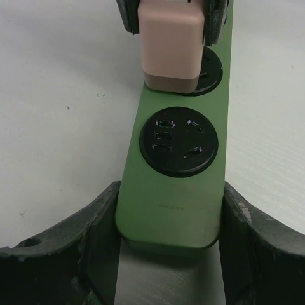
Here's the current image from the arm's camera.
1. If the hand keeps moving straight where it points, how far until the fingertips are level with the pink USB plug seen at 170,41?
2 cm
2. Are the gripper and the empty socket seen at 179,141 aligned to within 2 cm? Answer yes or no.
no
